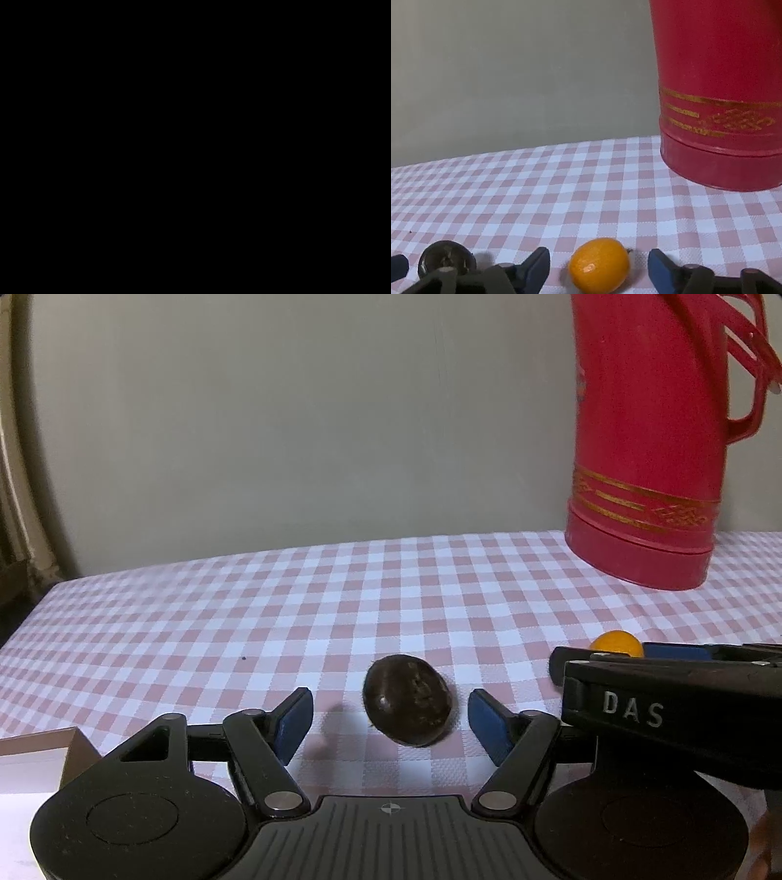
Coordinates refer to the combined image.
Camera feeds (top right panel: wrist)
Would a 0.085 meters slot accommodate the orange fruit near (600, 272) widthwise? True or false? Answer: true
